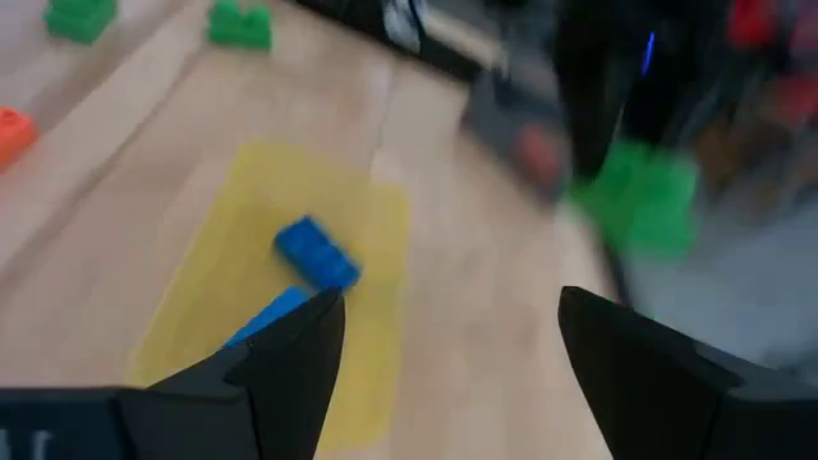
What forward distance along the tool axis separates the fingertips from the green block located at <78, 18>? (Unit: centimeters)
About 27.4 cm along the axis.

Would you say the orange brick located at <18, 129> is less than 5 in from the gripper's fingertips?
No

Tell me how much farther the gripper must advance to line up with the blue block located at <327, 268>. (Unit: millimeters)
Close to 175 mm.

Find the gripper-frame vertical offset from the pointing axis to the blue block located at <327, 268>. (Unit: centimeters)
The up/down move of the end effector in its own frame that lines it up with the blue block located at <327, 268> is 7.4 cm down.

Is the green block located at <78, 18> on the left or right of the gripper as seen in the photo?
Left!

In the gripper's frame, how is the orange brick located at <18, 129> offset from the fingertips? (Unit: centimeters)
You'd move 26.0 cm to the left, 2.5 cm up and 17.0 cm forward.

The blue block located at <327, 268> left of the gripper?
Yes

